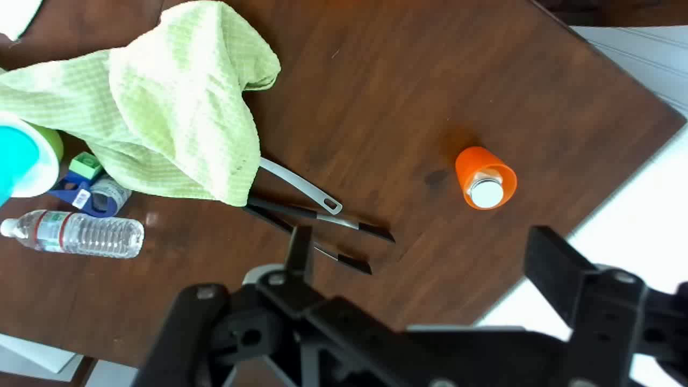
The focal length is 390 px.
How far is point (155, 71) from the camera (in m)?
0.49
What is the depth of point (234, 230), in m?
0.70
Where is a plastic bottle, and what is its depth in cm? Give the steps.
Pixel: (86, 234)
Edge pixels: (70, 253), (74, 213)
Apparent size = √((74 - 70)² + (253 - 213)²) = 40 px
True size ≈ 6.2 cm
Depth = focal length × true size / apparent size = 390 × 6.2 / 40 = 60.5 cm
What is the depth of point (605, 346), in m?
0.08
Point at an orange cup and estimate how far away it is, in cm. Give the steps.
Pixel: (473, 162)
Edge pixels: (459, 186), (510, 167)
Apparent size = √((510 - 459)² + (186 - 167)²) = 54 px
True size ≈ 7.5 cm
Depth = focal length × true size / apparent size = 390 × 7.5 / 54 = 54.2 cm
